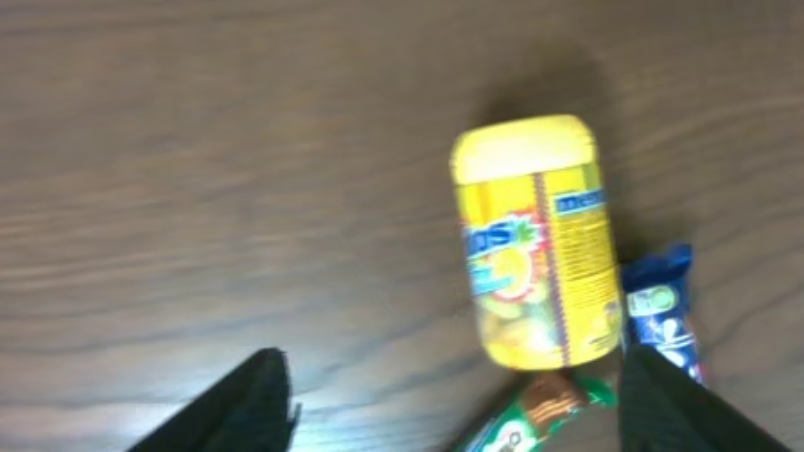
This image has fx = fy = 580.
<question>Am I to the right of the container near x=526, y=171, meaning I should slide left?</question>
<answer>no</answer>
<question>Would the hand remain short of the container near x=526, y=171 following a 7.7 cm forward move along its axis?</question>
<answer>yes</answer>
